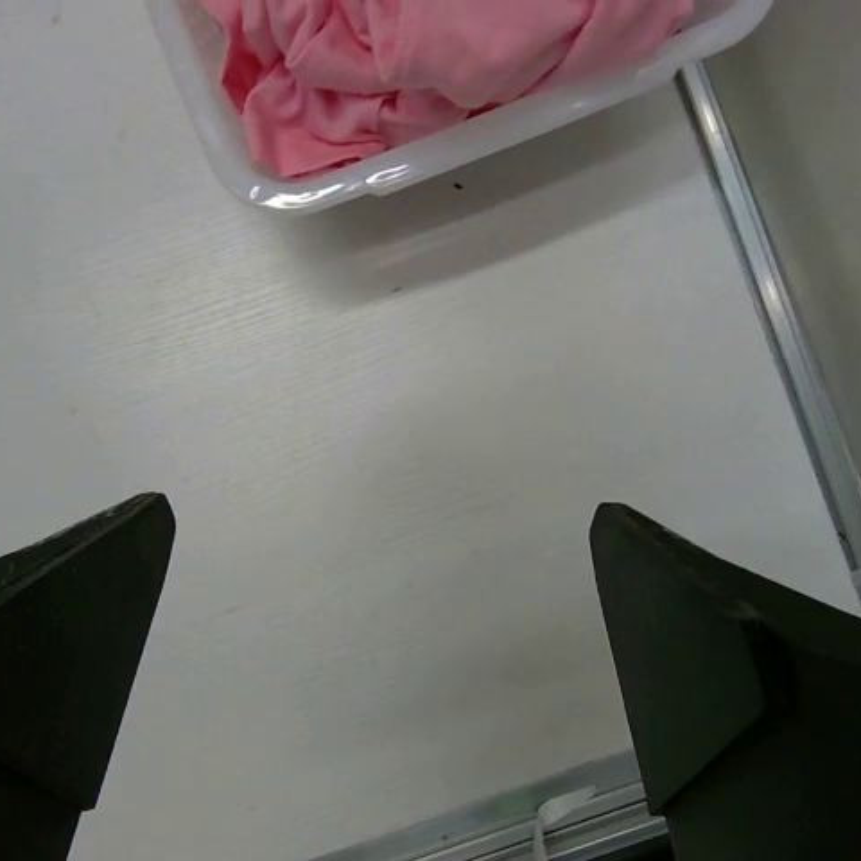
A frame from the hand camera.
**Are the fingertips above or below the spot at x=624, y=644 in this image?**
above

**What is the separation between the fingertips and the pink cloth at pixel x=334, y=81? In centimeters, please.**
approximately 22.0 cm

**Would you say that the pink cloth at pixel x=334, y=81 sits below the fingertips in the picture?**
no

